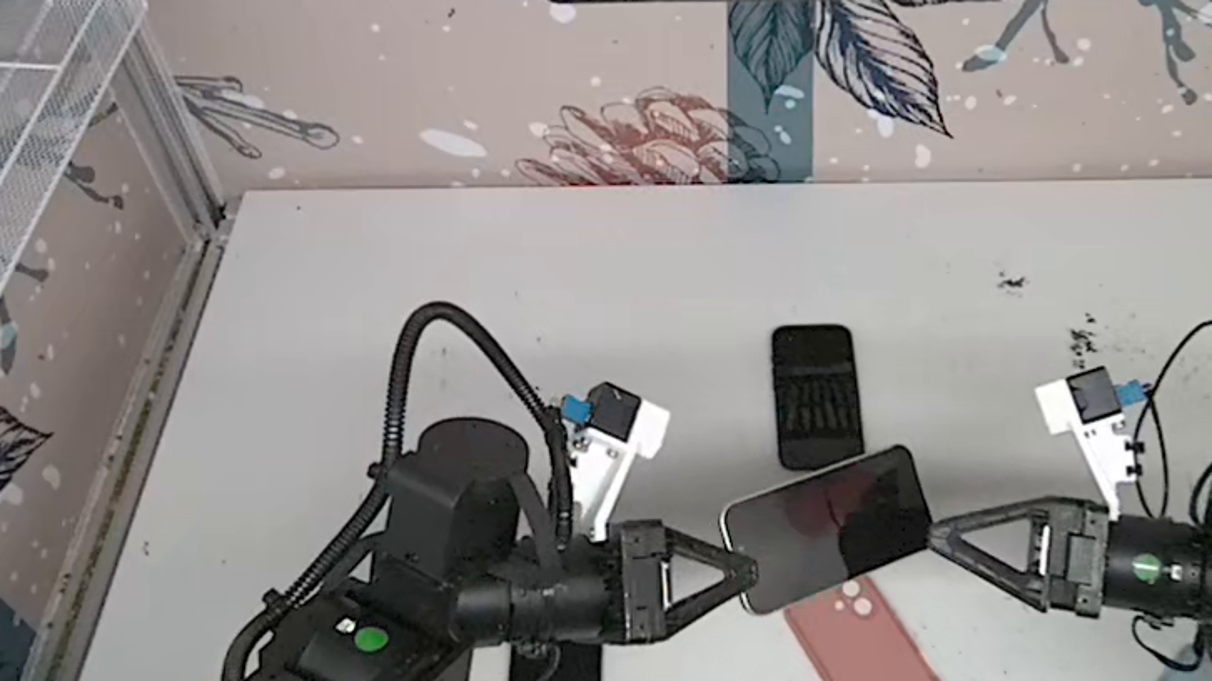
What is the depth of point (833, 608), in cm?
95.0
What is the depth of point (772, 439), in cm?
104.8
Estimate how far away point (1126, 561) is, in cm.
70.8
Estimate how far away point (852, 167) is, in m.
1.249
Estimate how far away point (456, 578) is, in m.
0.605
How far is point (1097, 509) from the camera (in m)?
0.696
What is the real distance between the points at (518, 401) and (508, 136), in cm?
56.6
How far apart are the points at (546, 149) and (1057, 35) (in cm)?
51.4
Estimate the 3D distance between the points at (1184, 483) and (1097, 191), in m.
0.349
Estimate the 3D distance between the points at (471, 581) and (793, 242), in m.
0.658
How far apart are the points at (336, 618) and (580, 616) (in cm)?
13.2
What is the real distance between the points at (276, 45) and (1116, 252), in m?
0.831
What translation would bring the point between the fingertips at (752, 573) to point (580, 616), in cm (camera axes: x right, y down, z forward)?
-9.6, 0.8, -7.2
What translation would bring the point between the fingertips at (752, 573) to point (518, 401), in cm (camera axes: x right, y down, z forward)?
-13.8, -10.6, -2.3
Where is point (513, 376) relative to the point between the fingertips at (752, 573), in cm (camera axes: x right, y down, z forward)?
-14.0, -12.1, -2.5
